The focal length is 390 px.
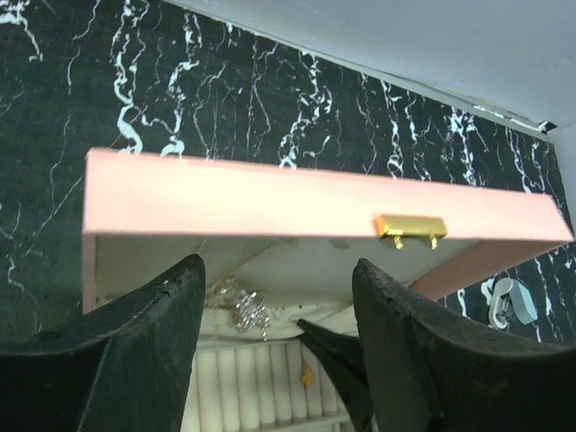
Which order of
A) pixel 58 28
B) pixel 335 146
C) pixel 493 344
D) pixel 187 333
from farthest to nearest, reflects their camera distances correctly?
pixel 335 146
pixel 58 28
pixel 187 333
pixel 493 344

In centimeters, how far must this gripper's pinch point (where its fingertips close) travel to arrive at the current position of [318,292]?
13.3

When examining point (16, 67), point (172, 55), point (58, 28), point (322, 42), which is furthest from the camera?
point (322, 42)

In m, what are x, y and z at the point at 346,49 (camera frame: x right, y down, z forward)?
(0.079, -0.226, 0.529)

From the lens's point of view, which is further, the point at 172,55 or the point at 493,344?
the point at 172,55

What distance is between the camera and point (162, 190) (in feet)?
0.386

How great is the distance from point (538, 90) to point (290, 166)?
48.4cm

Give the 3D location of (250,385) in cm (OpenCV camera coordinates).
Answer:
(-2.7, 12.3, 27.9)

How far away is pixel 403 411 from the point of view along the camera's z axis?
85 millimetres

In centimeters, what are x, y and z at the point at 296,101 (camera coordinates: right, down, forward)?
(1.0, -13.9, 47.3)

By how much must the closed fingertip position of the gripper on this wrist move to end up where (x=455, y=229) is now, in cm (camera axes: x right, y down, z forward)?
(7.4, -1.3, 1.4)

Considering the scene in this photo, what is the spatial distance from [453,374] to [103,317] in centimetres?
7.3

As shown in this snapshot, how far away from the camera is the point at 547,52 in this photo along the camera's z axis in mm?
561

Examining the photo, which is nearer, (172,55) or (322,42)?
(172,55)

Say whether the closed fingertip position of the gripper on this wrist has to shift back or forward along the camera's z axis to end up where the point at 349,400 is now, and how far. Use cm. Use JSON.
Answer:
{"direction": "forward", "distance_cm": 6.6}

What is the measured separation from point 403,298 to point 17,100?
0.372 m

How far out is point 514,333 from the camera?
0.519m

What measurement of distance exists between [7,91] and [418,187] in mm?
353

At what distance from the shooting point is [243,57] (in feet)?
1.500

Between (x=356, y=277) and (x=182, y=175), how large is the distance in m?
0.069

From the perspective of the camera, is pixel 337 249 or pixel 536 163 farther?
pixel 536 163

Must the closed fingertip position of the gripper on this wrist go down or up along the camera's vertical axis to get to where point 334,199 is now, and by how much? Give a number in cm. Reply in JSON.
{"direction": "up", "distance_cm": 2.5}

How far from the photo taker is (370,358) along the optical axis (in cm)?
11.7

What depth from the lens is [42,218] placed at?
31.3cm

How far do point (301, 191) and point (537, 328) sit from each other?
56.0cm

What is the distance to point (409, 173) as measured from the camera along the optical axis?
1.716 feet

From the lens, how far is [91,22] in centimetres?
38.4
